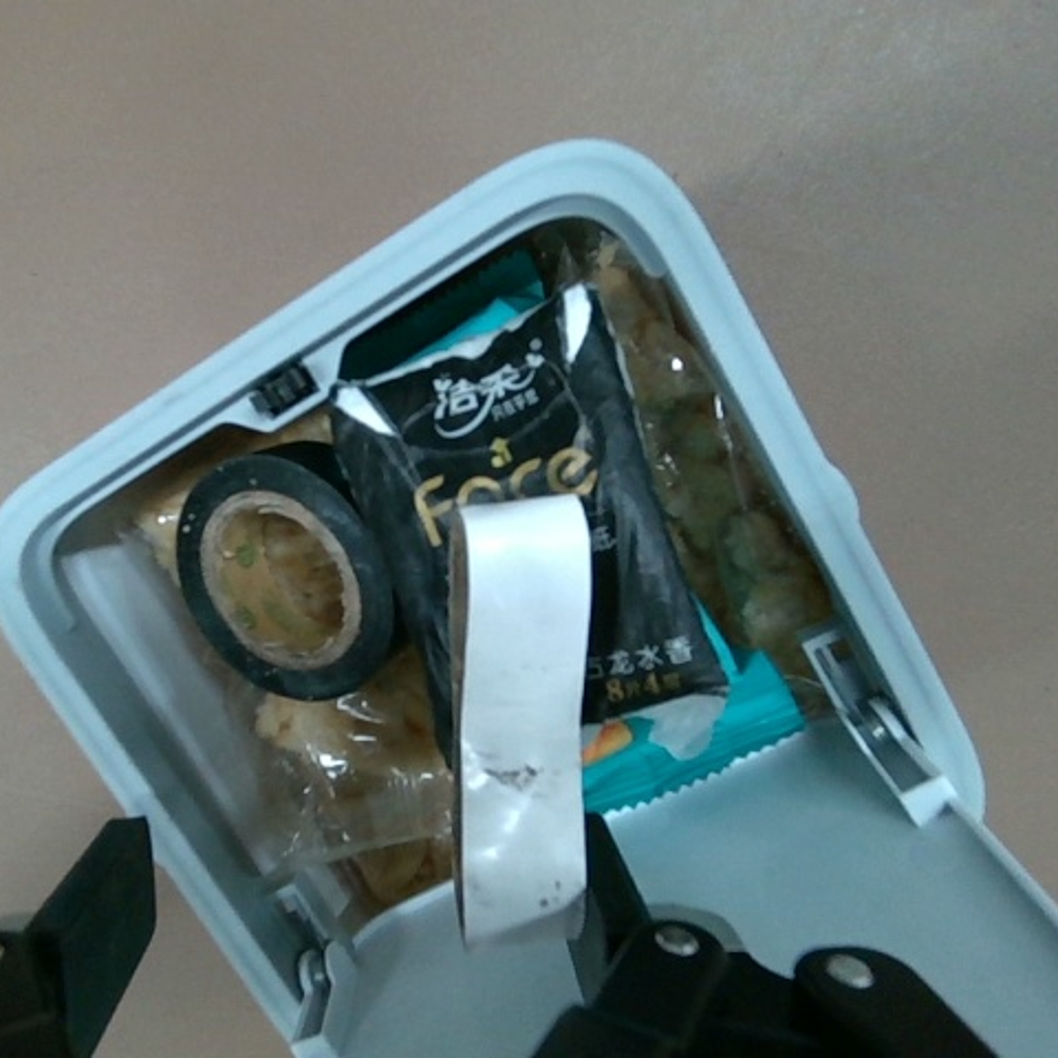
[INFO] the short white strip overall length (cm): 7
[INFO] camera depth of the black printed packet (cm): 14
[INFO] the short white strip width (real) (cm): 2
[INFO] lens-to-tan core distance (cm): 18
